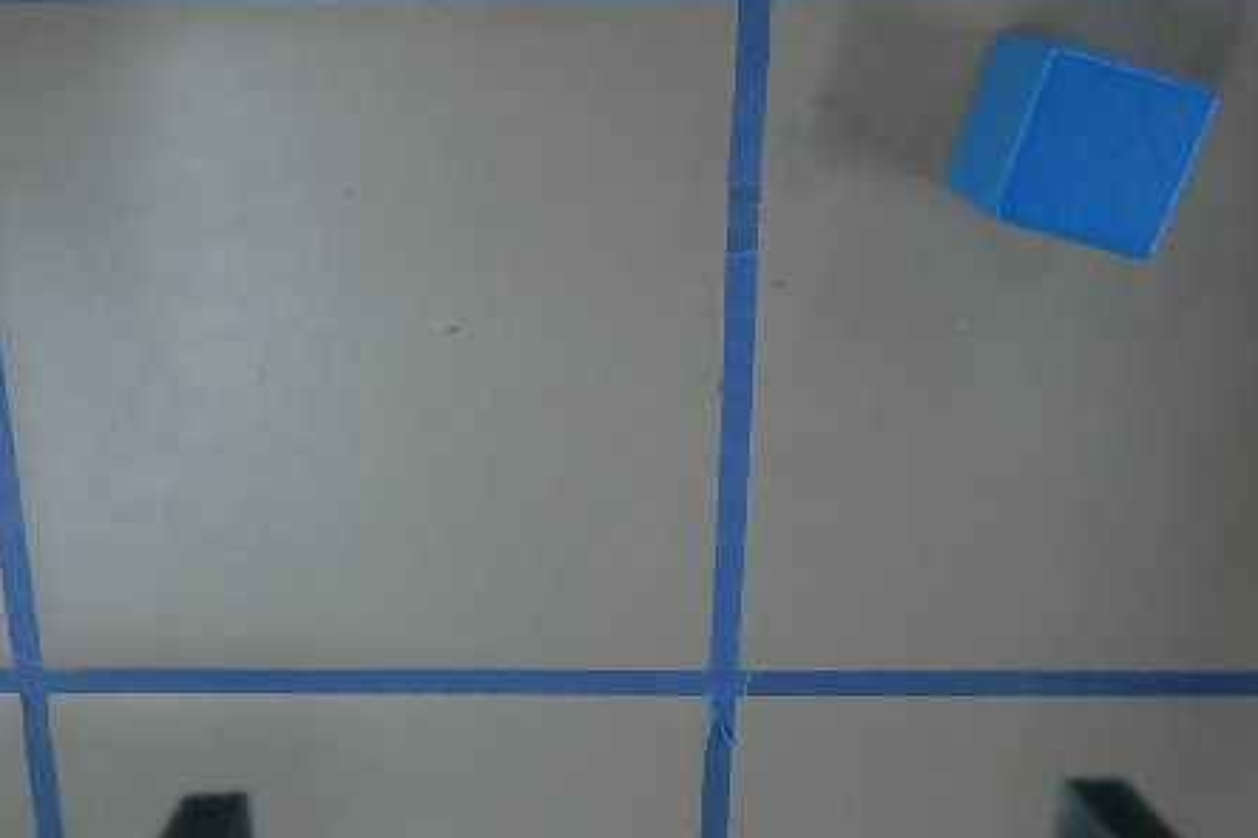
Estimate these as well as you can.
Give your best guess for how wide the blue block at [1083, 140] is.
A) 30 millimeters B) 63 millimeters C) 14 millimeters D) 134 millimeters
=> B)
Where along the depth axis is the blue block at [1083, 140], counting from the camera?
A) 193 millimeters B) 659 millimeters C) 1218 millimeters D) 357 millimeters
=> D)
